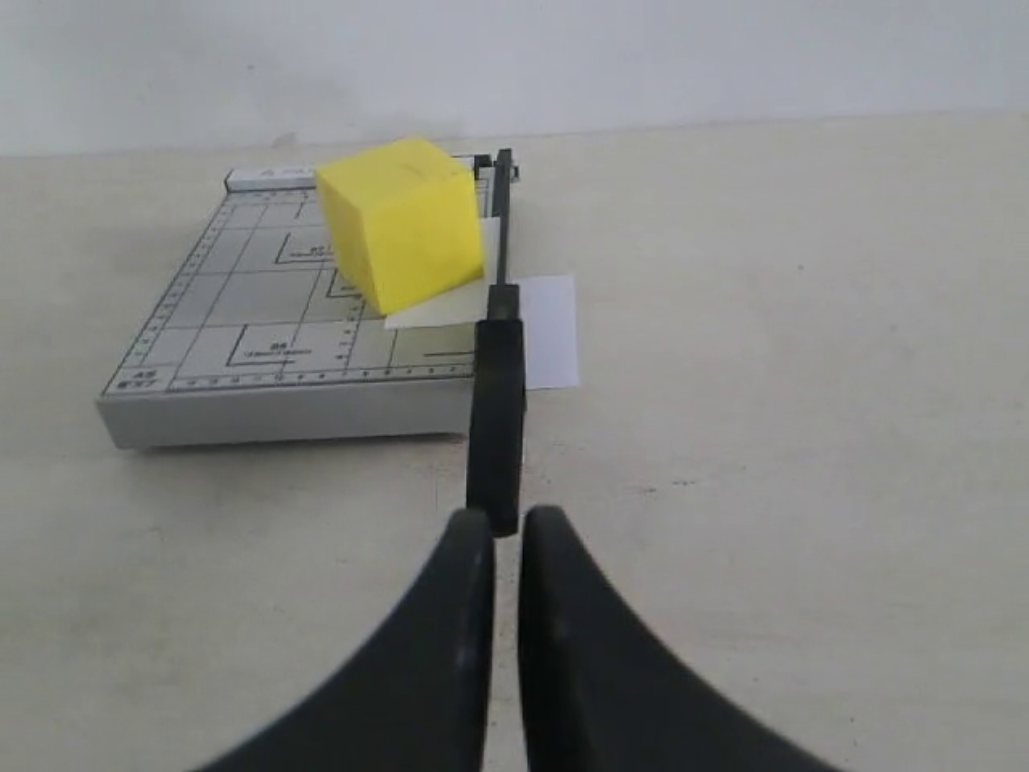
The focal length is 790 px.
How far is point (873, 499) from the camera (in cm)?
33.6
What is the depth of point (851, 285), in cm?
46.3
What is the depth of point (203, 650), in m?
0.30
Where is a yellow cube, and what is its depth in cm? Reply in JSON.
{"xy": [397, 200], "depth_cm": 37.4}
